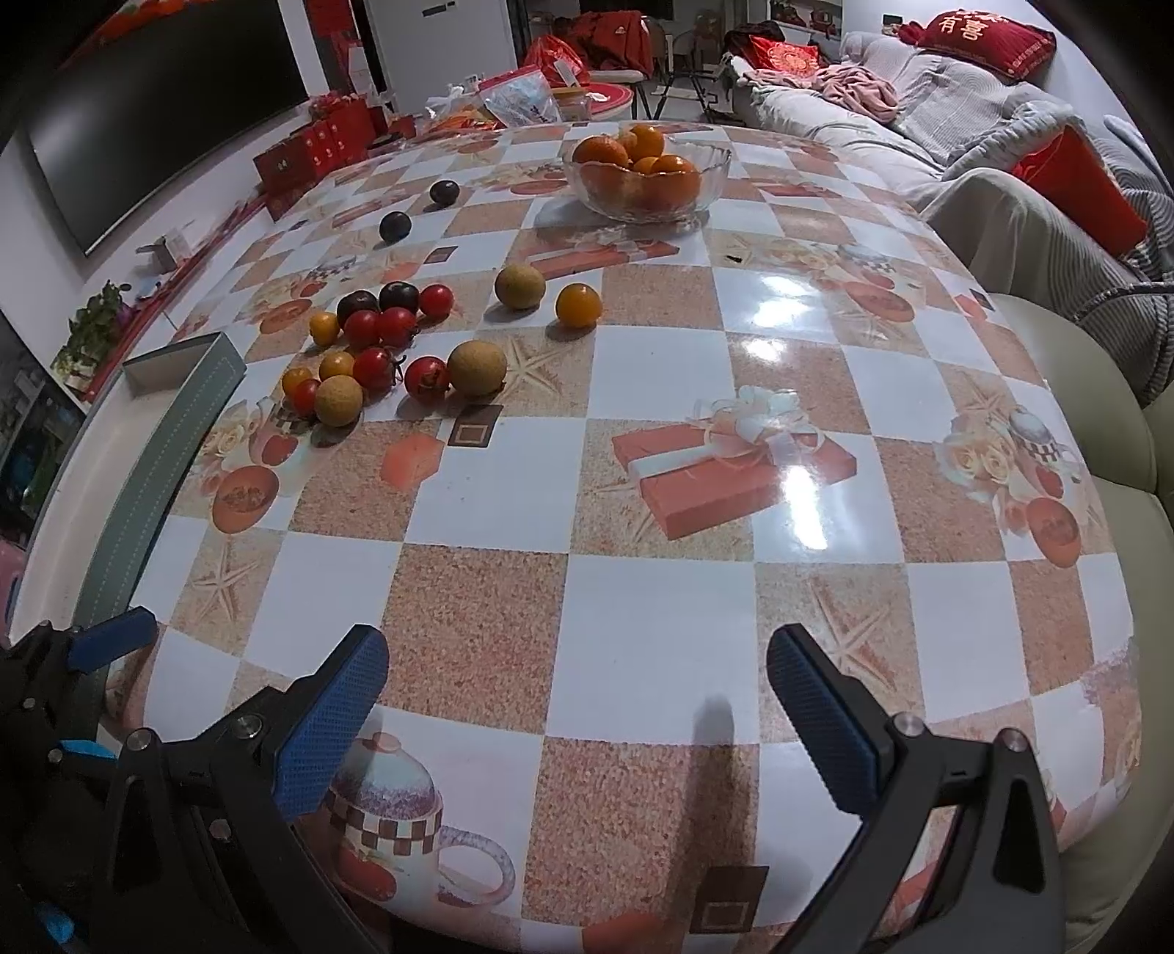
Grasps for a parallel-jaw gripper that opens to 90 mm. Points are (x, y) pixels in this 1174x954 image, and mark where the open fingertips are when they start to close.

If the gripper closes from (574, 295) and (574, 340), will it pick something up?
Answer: Yes

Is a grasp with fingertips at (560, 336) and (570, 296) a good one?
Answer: Yes

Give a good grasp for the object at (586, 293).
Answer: [[530, 314], [631, 311]]

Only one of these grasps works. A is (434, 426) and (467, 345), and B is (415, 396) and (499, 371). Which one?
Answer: A

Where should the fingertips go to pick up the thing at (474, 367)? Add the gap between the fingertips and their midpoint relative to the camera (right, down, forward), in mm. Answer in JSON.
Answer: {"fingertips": [[387, 403], [529, 358]], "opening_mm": 71, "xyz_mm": [-56, -57, 202]}

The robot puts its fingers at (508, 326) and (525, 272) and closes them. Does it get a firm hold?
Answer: Yes

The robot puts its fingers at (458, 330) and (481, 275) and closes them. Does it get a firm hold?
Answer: No

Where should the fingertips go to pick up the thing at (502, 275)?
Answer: [[466, 306], [580, 290]]

